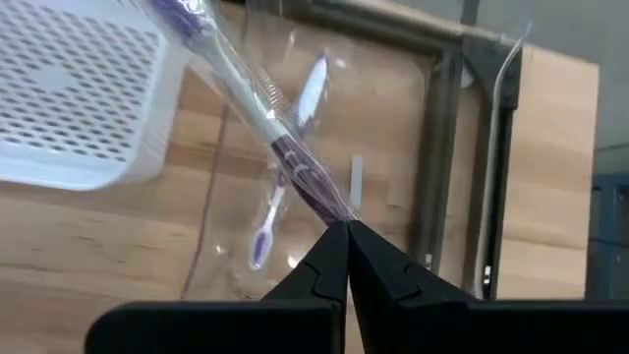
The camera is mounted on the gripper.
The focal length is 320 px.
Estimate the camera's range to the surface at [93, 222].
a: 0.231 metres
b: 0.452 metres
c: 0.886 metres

a

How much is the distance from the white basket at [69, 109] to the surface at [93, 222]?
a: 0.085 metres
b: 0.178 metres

a

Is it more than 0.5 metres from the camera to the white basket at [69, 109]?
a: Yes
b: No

b

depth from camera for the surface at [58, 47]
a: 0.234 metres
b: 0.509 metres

a

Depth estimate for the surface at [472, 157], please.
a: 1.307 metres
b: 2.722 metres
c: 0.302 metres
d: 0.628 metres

c

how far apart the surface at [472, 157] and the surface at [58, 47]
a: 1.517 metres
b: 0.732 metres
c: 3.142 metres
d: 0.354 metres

d

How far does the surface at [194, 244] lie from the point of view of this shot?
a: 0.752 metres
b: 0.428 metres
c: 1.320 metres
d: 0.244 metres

d

